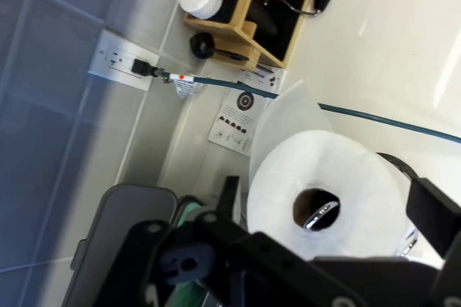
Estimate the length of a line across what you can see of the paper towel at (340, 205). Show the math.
Physical size ≈ 14.2 cm
Edge pixels: (260, 165), (403, 237)
Size in the image = √((403 − 260)² + (237 − 165)²) = 160 px
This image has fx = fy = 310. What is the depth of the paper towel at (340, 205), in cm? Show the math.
Depth = focal length × physical size / size in the image = 310 × 14.2 / 160 = 27.5 cm
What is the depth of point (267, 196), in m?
0.307
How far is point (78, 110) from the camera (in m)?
0.488
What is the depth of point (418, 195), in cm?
14.9
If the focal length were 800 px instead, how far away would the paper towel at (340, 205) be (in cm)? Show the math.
Depth = focal length × physical size / size in the image = 800 × 14.2 / 160 = 71.0 cm
